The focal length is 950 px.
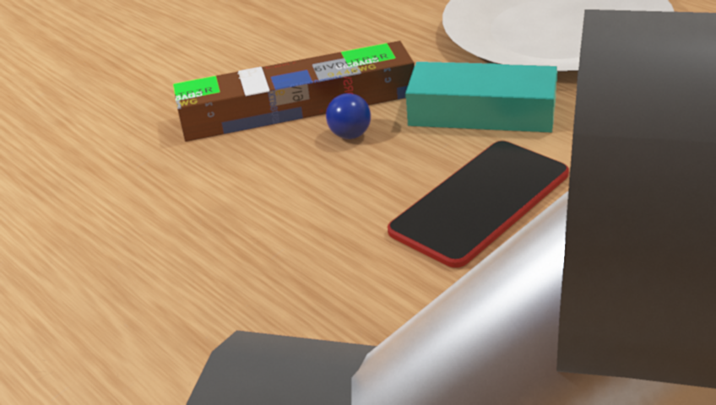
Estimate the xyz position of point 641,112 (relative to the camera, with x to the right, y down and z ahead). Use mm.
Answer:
(62, -20, 208)

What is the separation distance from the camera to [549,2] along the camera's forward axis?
1019 mm

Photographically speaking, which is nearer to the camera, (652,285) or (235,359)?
(652,285)

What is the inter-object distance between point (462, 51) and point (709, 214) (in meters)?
0.772

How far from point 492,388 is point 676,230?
7.0 centimetres

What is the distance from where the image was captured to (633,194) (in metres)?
0.205

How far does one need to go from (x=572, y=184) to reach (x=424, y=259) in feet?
1.642

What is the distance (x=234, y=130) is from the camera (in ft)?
2.846

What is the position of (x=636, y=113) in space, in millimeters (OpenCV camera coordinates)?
(61, -19, 208)

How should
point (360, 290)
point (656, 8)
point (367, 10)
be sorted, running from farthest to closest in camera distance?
point (367, 10), point (656, 8), point (360, 290)

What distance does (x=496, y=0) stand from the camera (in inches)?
40.15

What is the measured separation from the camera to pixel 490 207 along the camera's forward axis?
28.96 inches

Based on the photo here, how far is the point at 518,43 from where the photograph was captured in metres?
0.951

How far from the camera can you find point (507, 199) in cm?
74.2

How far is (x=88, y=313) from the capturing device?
2.262 ft

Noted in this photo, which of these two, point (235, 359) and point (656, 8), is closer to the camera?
point (235, 359)

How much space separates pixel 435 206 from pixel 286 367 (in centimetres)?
45.6
